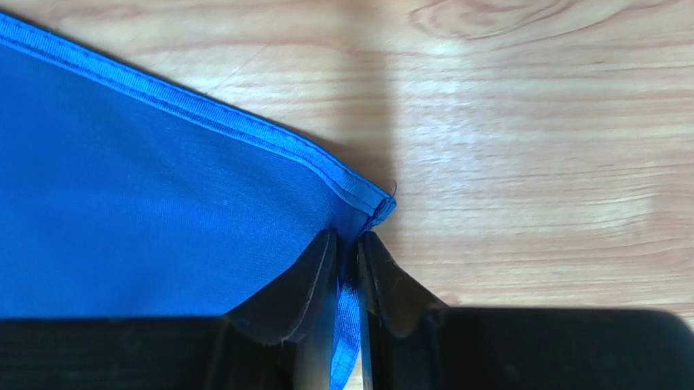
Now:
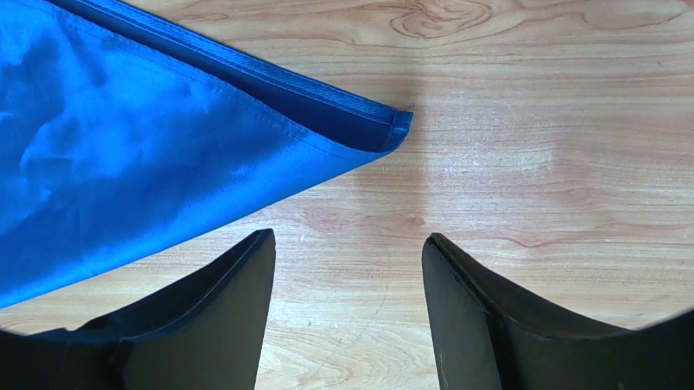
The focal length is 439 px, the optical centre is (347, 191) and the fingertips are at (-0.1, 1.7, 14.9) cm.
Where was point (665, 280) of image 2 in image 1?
out of view
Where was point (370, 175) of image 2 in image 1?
[390, 243]
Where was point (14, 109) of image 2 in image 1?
out of view
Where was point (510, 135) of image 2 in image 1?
[588, 181]
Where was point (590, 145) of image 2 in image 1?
out of view
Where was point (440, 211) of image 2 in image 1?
[483, 286]
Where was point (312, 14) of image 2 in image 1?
[283, 4]
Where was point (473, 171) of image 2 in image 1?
[531, 232]
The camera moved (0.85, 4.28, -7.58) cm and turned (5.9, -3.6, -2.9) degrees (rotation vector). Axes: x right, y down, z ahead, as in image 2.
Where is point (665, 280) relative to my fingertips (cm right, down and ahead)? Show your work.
Same point in image 1: out of view, so can't triangulate
Depth ≈ 22.4 cm
Right of the camera ≈ 16.5 cm
Down from the camera ≈ 4.6 cm
From the fingertips = (right, down, depth) - fingertips = (16.5, 4.6, 22.4) - (-0.1, 1.7, 14.9) = (16.6, 2.9, 7.5) cm
Would closing now pinch that exact spot? no
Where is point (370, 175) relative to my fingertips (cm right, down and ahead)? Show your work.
Same point in image 1: (390, 243)
Lens distortion: small
Without the rotation = (390, 243) rotated by (-5.9, 3.6, 2.9) degrees = (415, 293)
Shift in y = 293 - 175 = 118 px
Pixels from centre = 293 - 191 = 102 px
Depth = (focal length · move down - pixels from centre · move ahead) / shift = (439 · 4.28 - 102 · (-7.58)) / 118 = (1878.92 - (-773.16)) / 118 = 2652.08 / 118 = 22.5 cm
Right of the camera = (x - centre x) · depth / focal length = (370 - 347) · 22.5 / 439 = 1.2 cm
Down from the camera = (y - centre y) · depth / focal length = (175 - 191) · 22.5 / 439 = -0.8 cm
From the fingertips = (right, down, depth) - fingertips = (1.2, -0.8, 22.5) - (-0.1, 1.7, 14.9) = (1.3, -2.5, 7.6) cm
Would closing now pinch that exact spot? no
